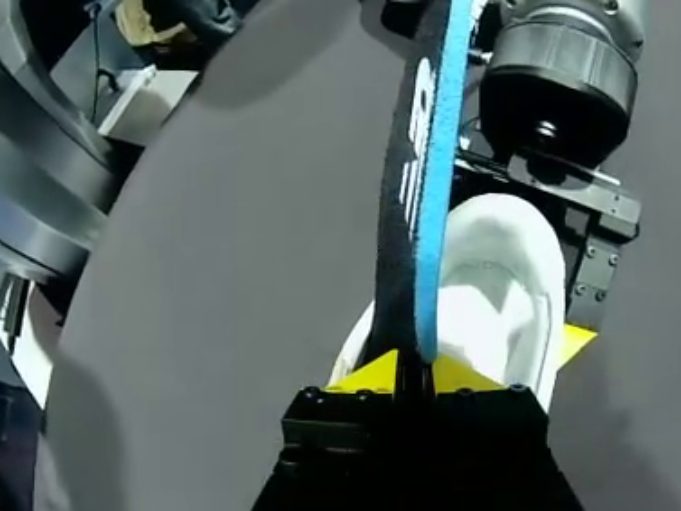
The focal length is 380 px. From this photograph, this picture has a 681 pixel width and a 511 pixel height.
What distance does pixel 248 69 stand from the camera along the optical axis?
1.202 feet

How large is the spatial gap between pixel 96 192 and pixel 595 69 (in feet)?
2.453

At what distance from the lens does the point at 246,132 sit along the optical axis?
1.082ft

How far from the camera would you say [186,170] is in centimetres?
33.5

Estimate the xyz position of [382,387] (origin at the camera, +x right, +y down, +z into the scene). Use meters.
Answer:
(0.010, 0.034, 0.096)

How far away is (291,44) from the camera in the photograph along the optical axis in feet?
1.192

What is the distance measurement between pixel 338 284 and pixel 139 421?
0.206 m

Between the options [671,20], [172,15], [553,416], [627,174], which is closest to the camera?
[553,416]

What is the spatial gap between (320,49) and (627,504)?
1.510ft

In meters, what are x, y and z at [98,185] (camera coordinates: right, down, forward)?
(-0.466, -0.115, 0.614)

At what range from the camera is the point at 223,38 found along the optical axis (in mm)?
1116

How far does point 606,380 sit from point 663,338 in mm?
50

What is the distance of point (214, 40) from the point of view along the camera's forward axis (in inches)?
44.16

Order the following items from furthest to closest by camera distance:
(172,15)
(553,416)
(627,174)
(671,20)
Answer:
1. (172,15)
2. (671,20)
3. (627,174)
4. (553,416)

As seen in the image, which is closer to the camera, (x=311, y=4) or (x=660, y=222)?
(x=660, y=222)

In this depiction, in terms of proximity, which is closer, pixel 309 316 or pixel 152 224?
pixel 309 316

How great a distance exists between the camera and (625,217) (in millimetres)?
150

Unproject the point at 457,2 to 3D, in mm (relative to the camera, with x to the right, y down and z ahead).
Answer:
(32, -75, 92)

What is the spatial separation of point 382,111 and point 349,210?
0.093 m

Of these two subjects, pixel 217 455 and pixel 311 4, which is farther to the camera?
pixel 311 4

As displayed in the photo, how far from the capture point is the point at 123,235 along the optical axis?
1.093 feet

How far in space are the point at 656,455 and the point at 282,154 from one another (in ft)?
1.165

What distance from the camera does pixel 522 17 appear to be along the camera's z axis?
6.66 inches
